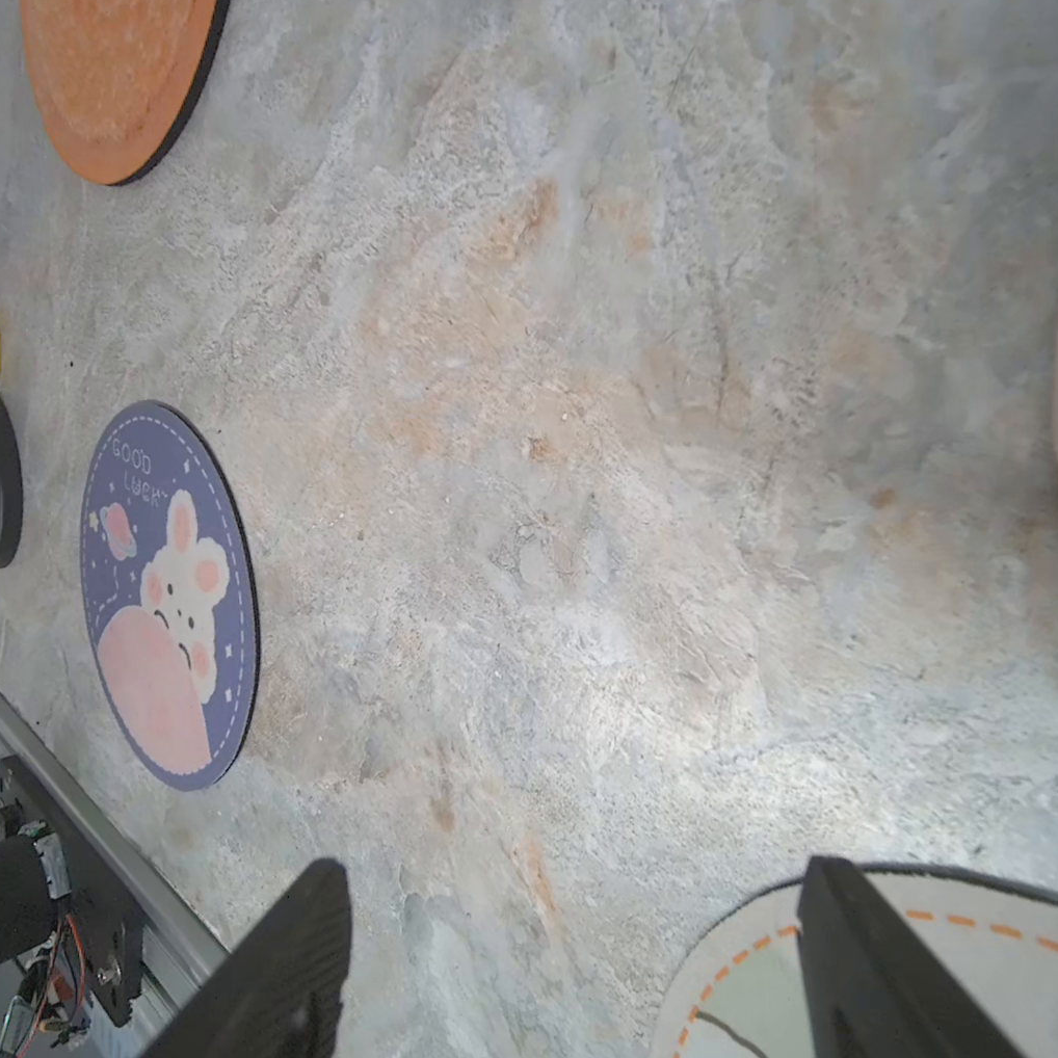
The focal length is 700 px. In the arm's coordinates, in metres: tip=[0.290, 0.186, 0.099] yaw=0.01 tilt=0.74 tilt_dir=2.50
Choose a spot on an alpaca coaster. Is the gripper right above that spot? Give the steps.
Alpaca coaster: at (1011, 994)
Going straight down, the gripper lands at: (801, 694)
Error right in the image ≈ 0.044 m
Error up in the image ≈ -0.048 m
Image right, in the arm's axes = (cos(yaw), sin(yaw)) = (cos(0.01), sin(0.01)) = (1.000, 0.010)
Image up, in the arm's axes = (-sin(yaw), cos(yaw)) = (-0.010, 1.000)
Move = error right × image right + error up × image up = 0.044 × (1.000, 0.010) + (-0.048) × (-0.010, 1.000) = (0.044, -0.048) m
Target = tip + move = (0.290, 0.186) + (0.044, -0.048) = (0.334, 0.138) m
Distance to move = √(0.044² + (-0.048)²) = 0.065 m
Lined up (within 0.02 m)? 0.065 ≥ 0.02, so no
